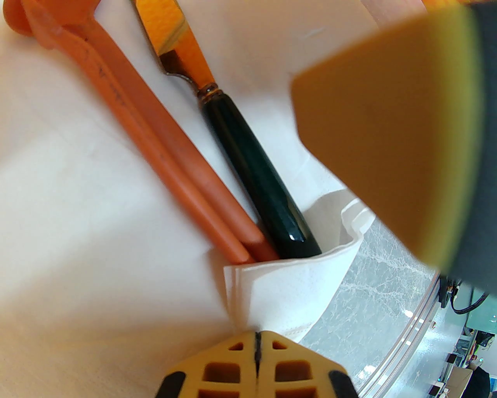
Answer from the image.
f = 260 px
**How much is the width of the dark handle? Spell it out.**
one centimetre

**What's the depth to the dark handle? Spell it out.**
nine centimetres

